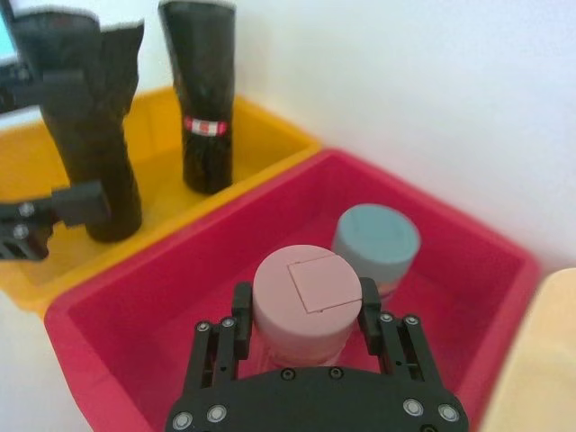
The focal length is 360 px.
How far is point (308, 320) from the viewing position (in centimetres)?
13.6

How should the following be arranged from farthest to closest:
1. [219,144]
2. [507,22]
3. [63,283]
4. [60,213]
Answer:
1. [219,144]
2. [507,22]
3. [63,283]
4. [60,213]

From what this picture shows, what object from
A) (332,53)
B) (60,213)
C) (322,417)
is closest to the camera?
(322,417)

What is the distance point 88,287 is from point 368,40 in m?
0.242

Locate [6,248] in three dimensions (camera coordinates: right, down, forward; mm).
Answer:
(-106, 12, 131)

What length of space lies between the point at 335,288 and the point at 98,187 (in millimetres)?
106

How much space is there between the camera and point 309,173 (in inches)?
11.10

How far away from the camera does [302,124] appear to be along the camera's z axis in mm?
330

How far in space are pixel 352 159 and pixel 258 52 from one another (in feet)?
0.440

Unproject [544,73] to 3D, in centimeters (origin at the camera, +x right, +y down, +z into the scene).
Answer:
(14.7, -8.2, 20.2)

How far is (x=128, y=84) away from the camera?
8.92 inches

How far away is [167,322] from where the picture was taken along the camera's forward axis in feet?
0.780

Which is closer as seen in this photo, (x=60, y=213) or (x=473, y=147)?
(x=60, y=213)

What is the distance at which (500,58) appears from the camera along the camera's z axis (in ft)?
0.698

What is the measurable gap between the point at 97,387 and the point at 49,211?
0.075 m

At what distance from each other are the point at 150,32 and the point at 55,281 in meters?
0.334

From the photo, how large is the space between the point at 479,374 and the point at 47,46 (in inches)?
10.53

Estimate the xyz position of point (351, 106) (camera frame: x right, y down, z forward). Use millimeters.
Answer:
(51, -90, 291)

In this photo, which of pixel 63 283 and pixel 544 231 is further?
pixel 544 231

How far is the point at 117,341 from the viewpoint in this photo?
20.9 centimetres

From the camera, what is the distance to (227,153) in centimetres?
31.7

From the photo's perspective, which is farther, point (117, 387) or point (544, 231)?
point (544, 231)

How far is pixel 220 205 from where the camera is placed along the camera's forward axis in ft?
0.771
